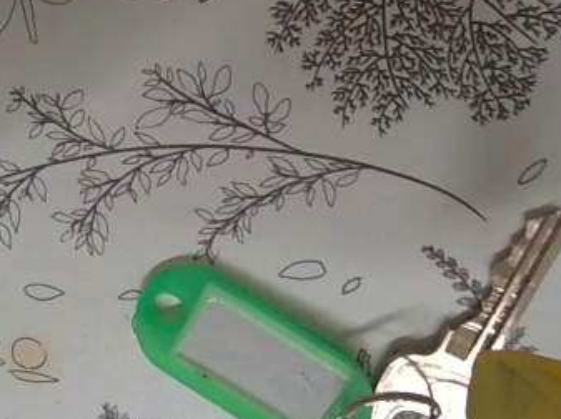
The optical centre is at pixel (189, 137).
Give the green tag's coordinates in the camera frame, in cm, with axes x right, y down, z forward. (1.1, 4.2, 12.6)
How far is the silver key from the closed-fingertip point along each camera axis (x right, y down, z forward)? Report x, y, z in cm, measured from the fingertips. (4.5, 0.9, 2.8)
